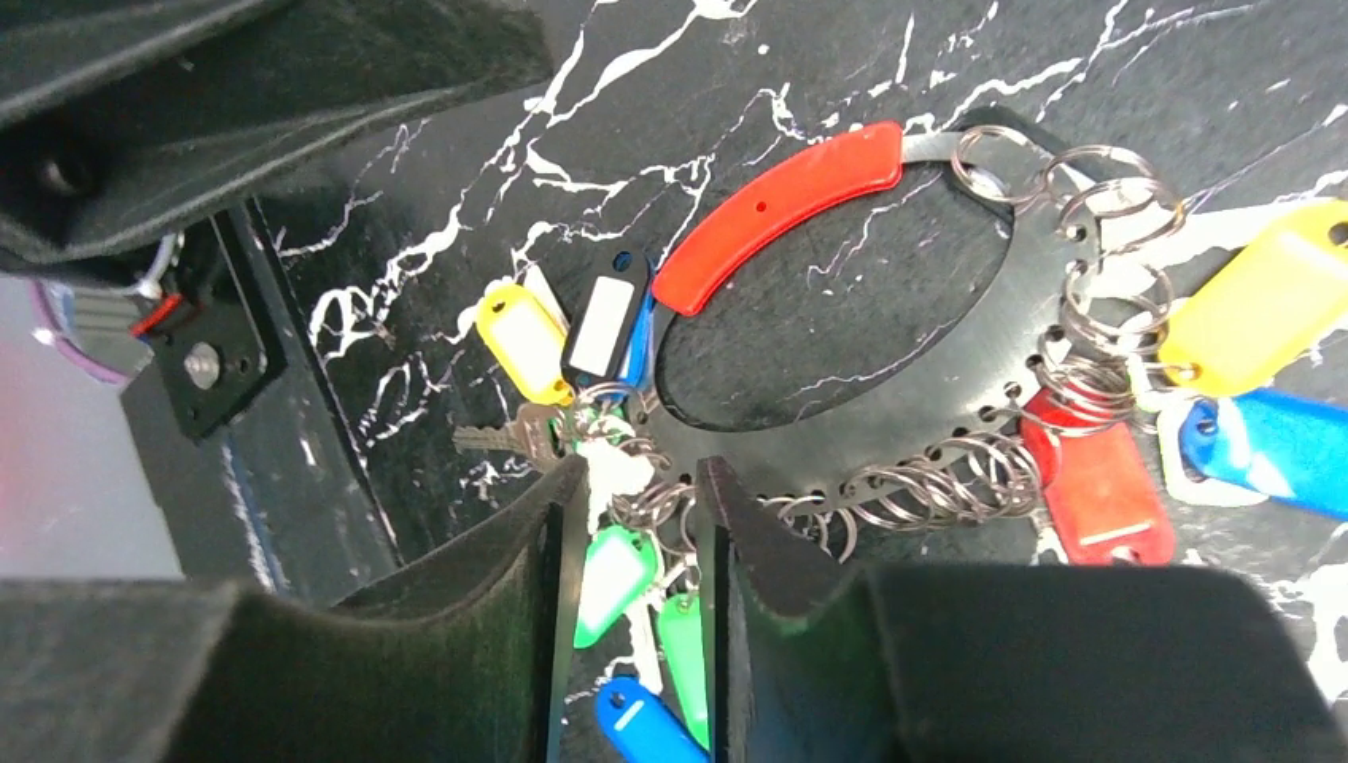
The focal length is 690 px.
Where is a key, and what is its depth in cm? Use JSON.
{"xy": [522, 437], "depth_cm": 23.0}
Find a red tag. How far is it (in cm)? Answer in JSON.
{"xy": [1102, 496], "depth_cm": 16.0}
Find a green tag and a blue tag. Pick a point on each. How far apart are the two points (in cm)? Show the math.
Green tag: at (620, 573), depth ≈ 21.2 cm
Blue tag: at (1261, 437), depth ≈ 14.8 cm
Difference across the image ≈ 15.1 cm
Depth difference = 21.2 − 14.8 = 6.4 cm
Straight-line distance = √(difference across the image² + depth difference²) = √(15.1² + 6.4²) = 16.4 cm
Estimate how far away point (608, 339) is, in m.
0.212
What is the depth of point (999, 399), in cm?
16.7
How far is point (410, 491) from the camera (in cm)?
25.9
